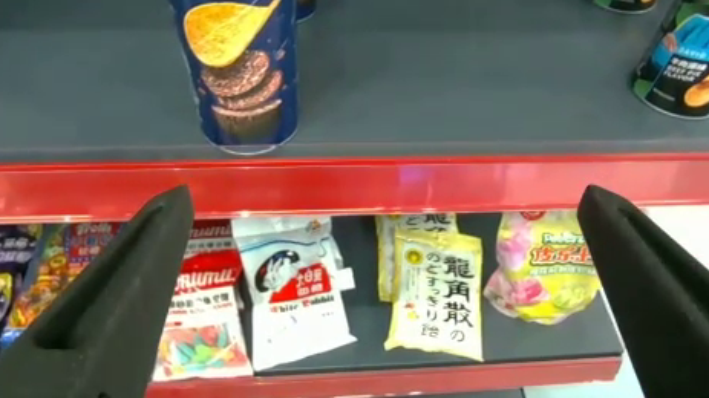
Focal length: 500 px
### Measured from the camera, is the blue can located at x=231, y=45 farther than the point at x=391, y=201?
no

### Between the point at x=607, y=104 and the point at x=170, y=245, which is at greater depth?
That's the point at x=607, y=104.

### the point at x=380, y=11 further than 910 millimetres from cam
no

